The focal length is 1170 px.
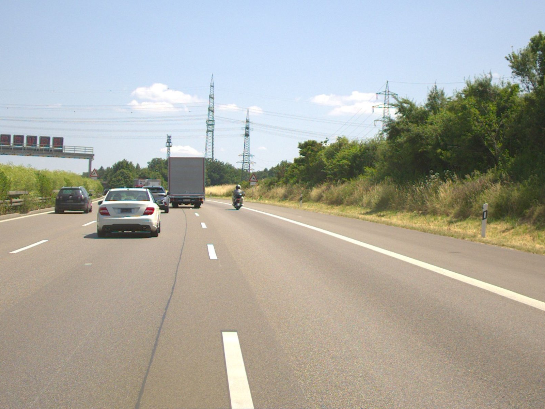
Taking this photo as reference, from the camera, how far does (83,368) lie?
9.73 metres

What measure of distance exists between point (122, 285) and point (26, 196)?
4505 cm

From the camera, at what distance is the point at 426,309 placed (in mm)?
14686

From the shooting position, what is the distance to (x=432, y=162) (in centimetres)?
7025

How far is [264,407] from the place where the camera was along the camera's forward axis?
8.06 m

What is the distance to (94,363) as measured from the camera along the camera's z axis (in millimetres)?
9986

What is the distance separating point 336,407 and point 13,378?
2.76m

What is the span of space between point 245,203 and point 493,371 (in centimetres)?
6683

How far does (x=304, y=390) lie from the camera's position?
8816 millimetres

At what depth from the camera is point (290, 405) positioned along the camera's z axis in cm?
815

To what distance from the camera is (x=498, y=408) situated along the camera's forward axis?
8.17 meters

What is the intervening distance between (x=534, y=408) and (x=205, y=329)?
15.6ft

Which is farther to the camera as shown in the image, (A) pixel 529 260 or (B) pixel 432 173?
(B) pixel 432 173

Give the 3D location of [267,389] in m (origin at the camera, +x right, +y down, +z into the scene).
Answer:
(-0.04, 1.38, 8.78)

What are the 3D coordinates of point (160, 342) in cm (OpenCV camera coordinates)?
(-108, 133, 1126)

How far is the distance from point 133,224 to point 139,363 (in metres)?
21.8

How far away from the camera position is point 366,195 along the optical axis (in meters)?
79.5

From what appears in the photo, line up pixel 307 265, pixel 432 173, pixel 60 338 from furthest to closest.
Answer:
pixel 432 173
pixel 307 265
pixel 60 338

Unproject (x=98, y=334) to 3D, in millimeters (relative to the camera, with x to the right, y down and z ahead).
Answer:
(-1772, 1310, 11850)

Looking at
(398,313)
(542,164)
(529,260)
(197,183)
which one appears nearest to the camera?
(398,313)

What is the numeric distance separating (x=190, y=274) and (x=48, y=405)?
11488 millimetres

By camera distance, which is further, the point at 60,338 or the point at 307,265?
the point at 307,265

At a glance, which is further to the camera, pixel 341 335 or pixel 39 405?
pixel 341 335
